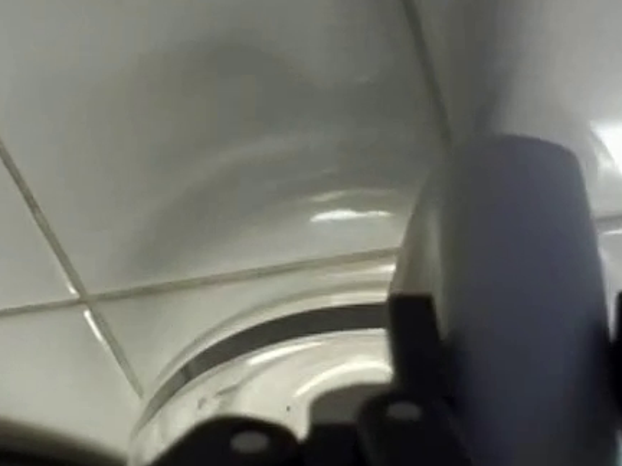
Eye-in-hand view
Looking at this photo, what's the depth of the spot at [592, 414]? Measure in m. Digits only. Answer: 0.159
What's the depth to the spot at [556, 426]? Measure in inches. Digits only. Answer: 6.1
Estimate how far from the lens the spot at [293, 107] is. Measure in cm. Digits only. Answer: 25.1
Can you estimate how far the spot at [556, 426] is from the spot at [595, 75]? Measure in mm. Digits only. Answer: 104
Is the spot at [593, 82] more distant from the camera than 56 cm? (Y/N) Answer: N
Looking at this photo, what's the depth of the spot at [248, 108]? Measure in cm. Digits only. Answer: 25.3
